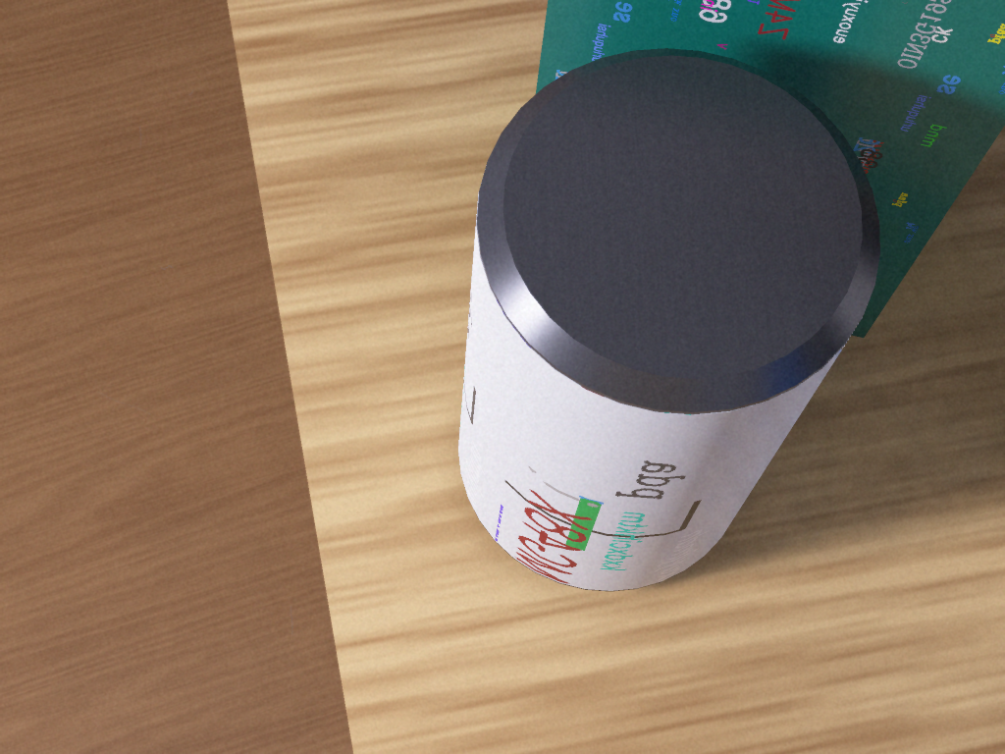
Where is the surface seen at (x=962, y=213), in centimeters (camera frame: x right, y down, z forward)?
(11.4, -4.0, 40.1)

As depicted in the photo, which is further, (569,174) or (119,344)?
(119,344)

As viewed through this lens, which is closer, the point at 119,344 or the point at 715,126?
the point at 715,126

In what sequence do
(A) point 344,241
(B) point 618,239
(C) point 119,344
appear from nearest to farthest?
(B) point 618,239
(A) point 344,241
(C) point 119,344

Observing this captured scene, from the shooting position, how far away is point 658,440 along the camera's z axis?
0.26m

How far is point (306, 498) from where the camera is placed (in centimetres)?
106.9

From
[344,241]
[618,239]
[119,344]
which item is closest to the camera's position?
[618,239]

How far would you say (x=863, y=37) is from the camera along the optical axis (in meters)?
0.28

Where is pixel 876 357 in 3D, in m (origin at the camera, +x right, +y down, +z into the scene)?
(0.089, -0.005, 0.386)

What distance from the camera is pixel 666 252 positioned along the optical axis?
0.26m

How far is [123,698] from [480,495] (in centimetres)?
72.9

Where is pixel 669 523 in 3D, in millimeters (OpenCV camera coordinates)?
(32, 28, 310)

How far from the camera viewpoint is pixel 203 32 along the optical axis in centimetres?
119.5

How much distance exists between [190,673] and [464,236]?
0.69 metres

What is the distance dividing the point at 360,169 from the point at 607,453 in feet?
0.49

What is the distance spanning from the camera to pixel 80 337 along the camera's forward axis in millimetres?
1102

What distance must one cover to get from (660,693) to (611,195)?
0.448ft

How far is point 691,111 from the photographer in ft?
0.87

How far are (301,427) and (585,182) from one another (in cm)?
13.3

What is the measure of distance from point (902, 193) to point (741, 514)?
0.282ft

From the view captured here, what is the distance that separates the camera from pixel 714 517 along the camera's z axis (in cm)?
32.0

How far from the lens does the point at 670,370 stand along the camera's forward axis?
249 mm

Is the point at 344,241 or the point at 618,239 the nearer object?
the point at 618,239
